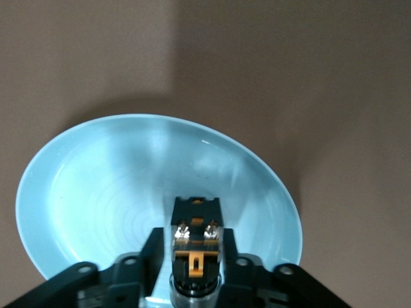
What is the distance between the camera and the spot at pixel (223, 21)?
121 mm.
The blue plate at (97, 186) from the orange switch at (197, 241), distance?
75 mm.
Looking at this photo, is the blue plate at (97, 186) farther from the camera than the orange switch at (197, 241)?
Yes.
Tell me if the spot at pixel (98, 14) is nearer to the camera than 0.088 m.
No.
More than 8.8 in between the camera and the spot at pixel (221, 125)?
No.
